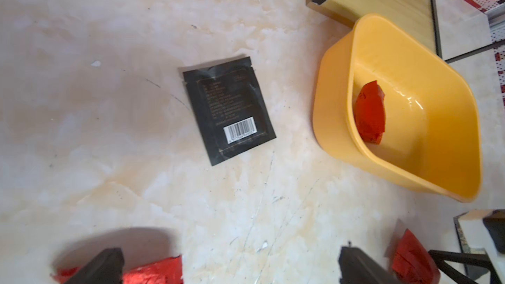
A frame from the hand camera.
Is the black barcode tea bag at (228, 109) at a distance of less than 6.6 centimeters from the tips of the gripper fingers?

No

to get to the yellow storage box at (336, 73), which way does the gripper go and how far on each axis
Answer in cm.

It's 11.5 centimeters to the right, 2.4 centimeters up and 18.4 centimeters forward.

